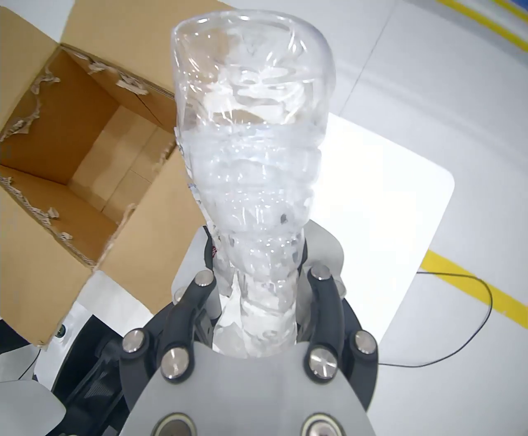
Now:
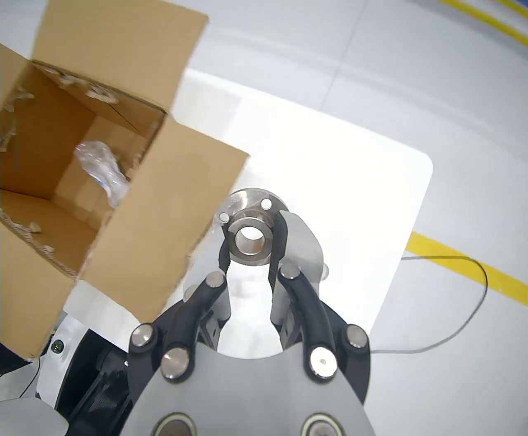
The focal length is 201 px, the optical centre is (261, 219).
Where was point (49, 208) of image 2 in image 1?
[66, 194]
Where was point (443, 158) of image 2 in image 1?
[459, 174]
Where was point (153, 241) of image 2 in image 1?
[175, 238]
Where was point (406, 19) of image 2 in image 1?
[432, 31]
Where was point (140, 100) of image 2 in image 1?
[171, 94]
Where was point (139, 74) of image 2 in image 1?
[171, 68]
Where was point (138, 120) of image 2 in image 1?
[164, 113]
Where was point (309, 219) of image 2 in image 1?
[326, 227]
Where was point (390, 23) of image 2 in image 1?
[415, 33]
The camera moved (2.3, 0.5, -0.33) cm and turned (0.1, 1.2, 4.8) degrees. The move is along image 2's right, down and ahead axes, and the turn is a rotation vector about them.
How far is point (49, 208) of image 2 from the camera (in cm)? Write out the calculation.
Match in image 1: (66, 194)
Lens distortion: too large to triangulate
Depth ≈ 37.5 cm
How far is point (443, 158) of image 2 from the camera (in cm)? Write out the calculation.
Match in image 1: (459, 174)
Lens distortion: too large to triangulate
Depth ≈ 99.2 cm
